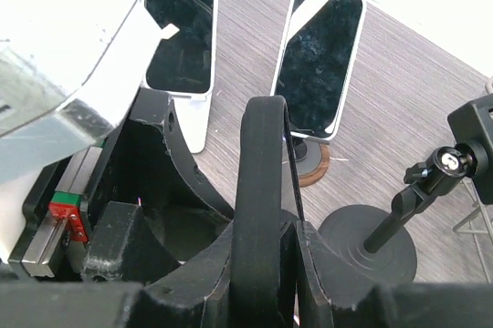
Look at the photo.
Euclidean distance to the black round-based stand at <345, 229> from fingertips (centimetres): 24.9
